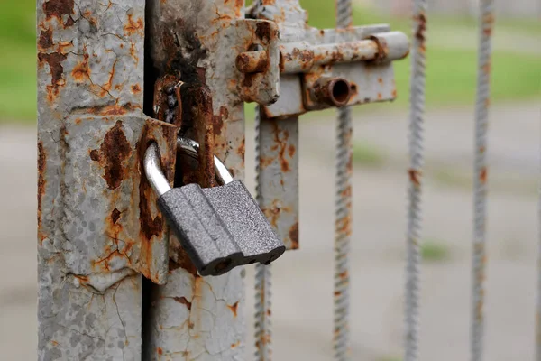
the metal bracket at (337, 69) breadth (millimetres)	51
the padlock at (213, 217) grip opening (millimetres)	47
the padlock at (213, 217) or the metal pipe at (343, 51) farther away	metal pipe
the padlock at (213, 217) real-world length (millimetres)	87
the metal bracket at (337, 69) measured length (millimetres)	102
